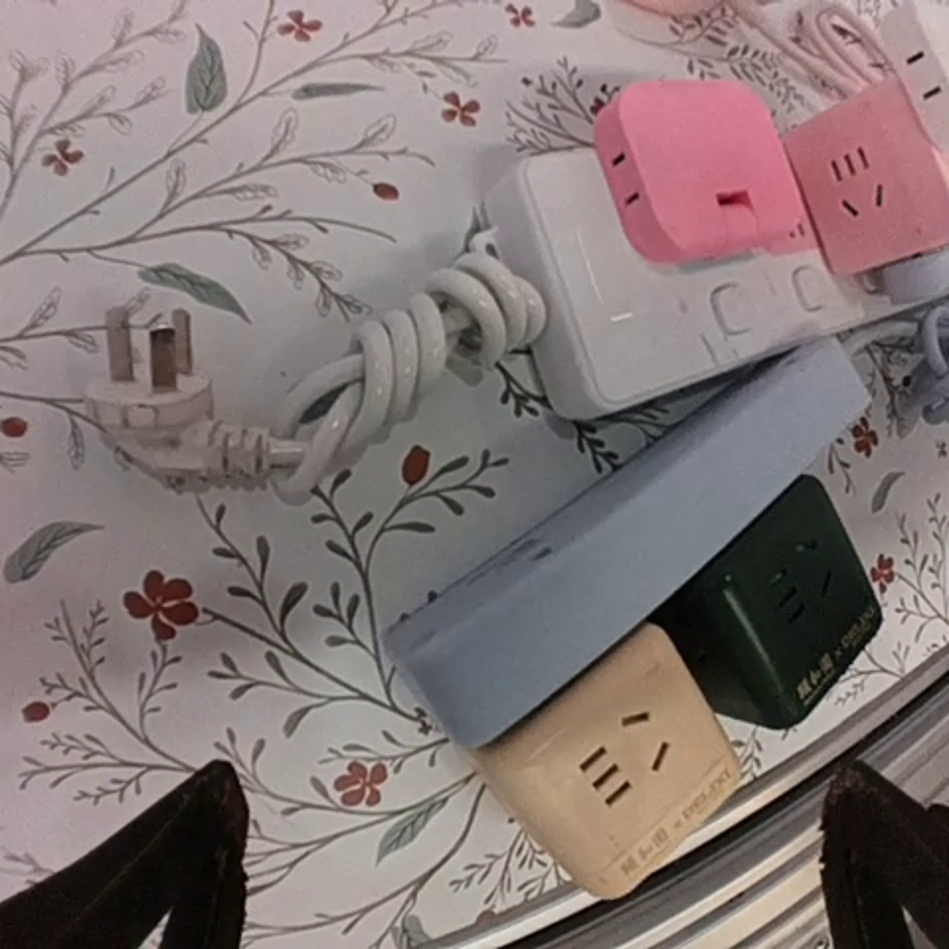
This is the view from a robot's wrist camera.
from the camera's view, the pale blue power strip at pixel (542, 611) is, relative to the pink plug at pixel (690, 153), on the left.
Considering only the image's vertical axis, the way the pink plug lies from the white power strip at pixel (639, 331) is up.
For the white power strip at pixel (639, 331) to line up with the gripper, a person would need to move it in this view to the left.
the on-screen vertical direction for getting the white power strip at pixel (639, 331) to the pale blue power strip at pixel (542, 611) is down
